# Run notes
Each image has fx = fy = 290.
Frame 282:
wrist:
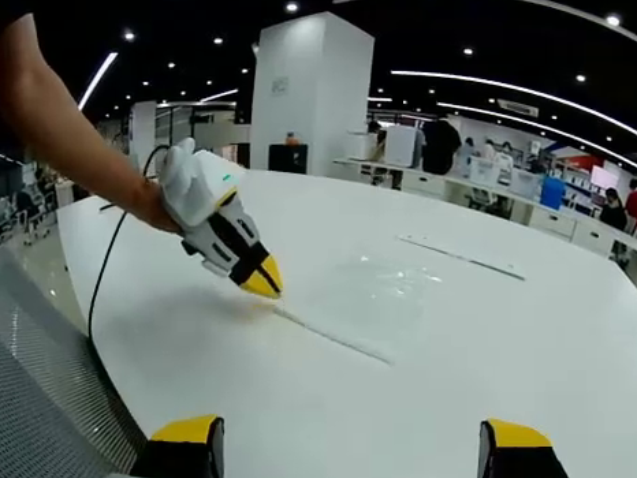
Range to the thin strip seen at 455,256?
roughly 55.9 cm
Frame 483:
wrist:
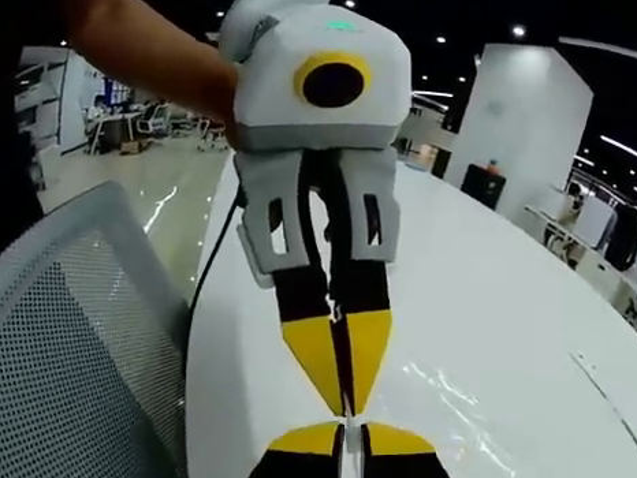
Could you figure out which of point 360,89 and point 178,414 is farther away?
point 178,414
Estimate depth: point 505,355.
roughly 31.8 cm
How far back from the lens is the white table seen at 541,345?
roughly 35.4 cm
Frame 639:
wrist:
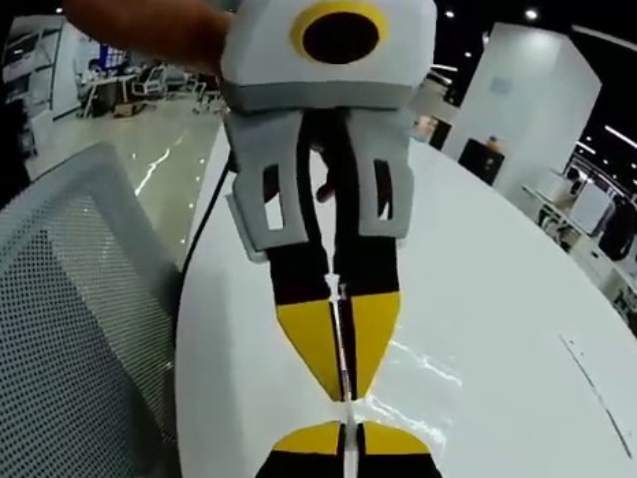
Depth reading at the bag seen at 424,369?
roughly 26.2 cm
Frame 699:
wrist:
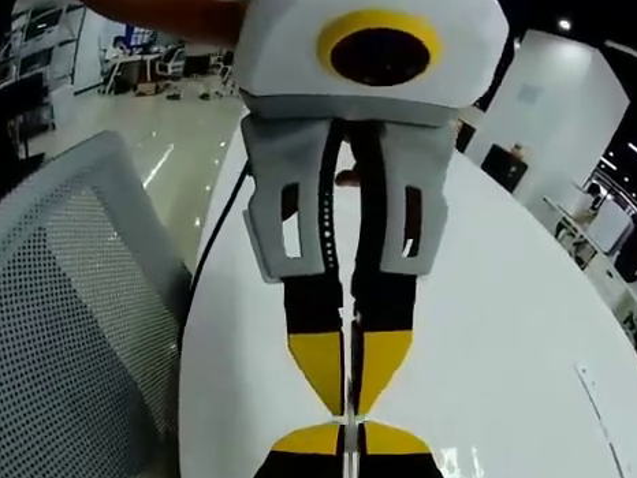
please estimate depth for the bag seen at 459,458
roughly 18.3 cm
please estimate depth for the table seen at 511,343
roughly 33.0 cm
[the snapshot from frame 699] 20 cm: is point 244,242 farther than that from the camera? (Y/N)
Y
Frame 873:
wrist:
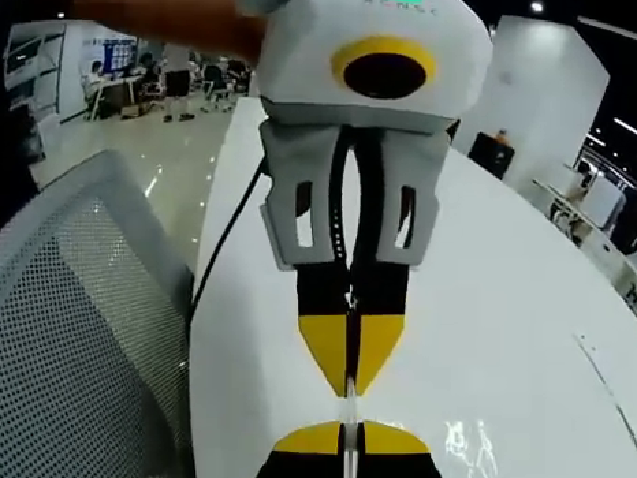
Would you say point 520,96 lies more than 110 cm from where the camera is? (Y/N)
Y
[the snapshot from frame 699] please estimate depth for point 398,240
roughly 11.1 cm
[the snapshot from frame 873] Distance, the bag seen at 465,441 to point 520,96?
roughly 306.8 cm
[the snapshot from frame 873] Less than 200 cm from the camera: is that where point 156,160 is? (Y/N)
N
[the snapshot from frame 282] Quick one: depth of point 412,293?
roughly 39.9 cm
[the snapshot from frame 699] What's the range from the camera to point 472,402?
roughly 23.8 cm
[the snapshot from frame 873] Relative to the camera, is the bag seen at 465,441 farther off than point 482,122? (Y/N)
N
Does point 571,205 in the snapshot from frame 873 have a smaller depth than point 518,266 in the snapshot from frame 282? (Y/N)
N
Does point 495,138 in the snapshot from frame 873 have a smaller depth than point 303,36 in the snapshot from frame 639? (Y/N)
N
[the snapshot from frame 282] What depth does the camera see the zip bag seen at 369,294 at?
roughly 39.1 cm
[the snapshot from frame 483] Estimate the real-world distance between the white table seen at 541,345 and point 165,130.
roughly 583.1 cm
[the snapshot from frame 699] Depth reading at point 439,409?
roughly 22.4 cm
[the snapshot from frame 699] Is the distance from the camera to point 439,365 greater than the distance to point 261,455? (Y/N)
Y
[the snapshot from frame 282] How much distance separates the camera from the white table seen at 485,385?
roughly 22.5 cm
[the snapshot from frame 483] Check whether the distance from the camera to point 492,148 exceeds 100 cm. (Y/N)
Y
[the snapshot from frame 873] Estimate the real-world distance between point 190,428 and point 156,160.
roughly 299.8 cm
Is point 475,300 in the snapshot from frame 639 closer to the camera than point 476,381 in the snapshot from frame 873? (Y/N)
N
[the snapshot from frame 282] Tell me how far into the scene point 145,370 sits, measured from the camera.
roughly 22.9 cm
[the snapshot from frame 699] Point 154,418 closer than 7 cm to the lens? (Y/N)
N
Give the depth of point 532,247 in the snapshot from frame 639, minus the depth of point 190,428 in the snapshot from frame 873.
54.5 cm
